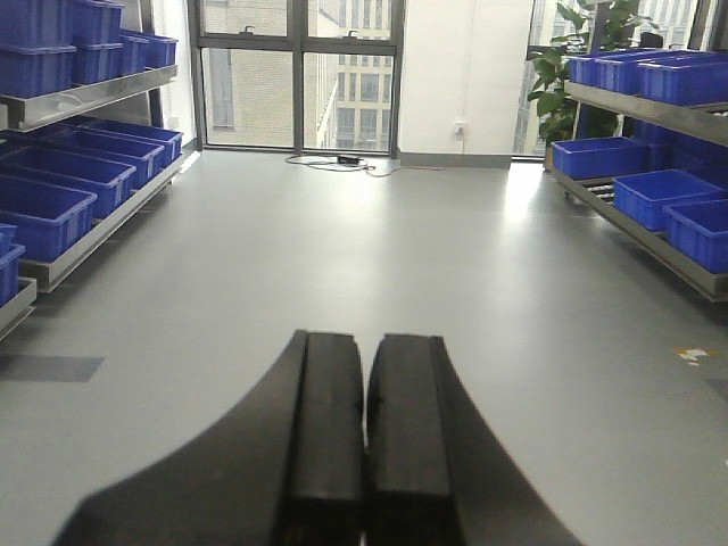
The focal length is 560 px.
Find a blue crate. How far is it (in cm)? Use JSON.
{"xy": [39, 71], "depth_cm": 177.8}
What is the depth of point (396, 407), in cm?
9.5
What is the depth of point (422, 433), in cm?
9.0
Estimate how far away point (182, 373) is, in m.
1.678
